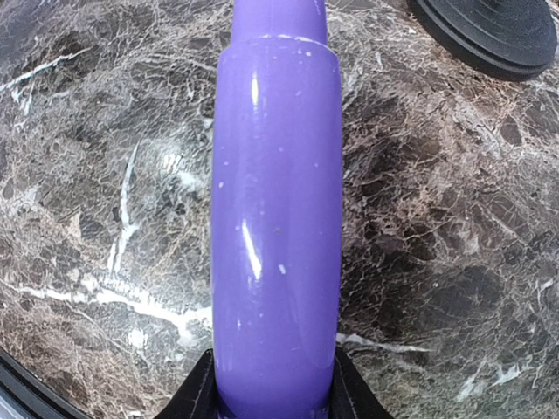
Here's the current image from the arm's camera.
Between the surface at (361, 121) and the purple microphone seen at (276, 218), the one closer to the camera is the purple microphone seen at (276, 218).
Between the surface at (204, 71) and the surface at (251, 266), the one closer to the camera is the surface at (251, 266).
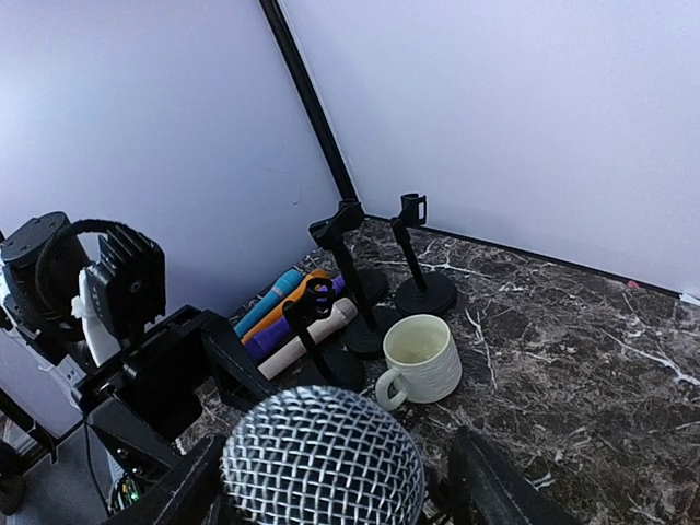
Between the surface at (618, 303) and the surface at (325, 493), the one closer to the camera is the surface at (325, 493).
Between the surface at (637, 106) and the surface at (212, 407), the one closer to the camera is the surface at (637, 106).
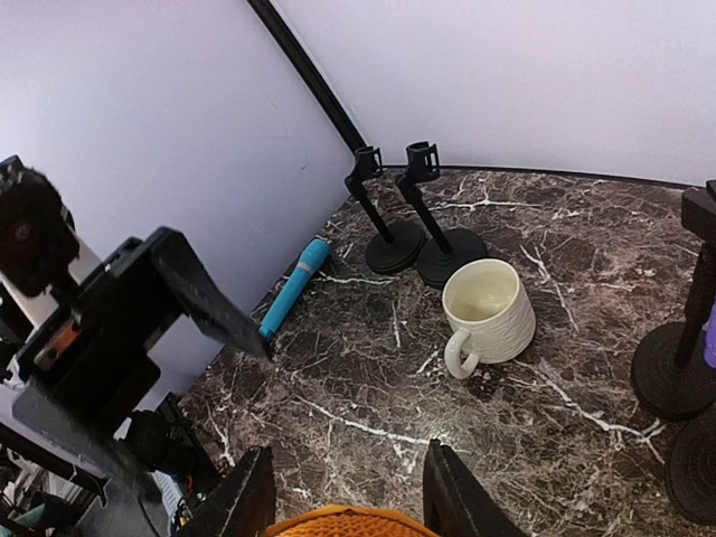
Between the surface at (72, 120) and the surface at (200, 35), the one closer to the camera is the surface at (72, 120).
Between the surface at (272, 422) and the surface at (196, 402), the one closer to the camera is the surface at (272, 422).
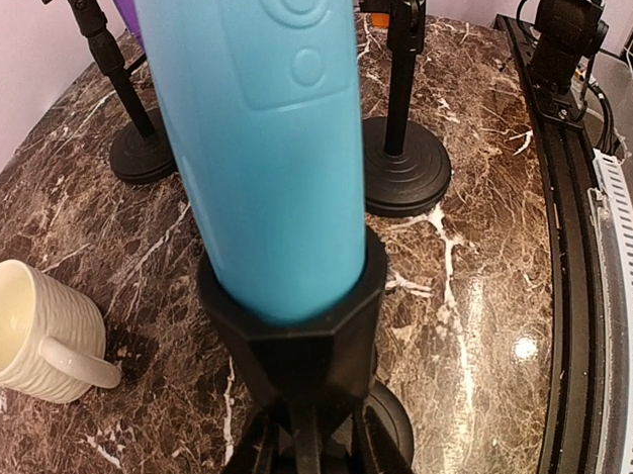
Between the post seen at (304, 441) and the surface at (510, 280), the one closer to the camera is the post seen at (304, 441).
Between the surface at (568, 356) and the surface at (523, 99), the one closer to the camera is the surface at (568, 356).
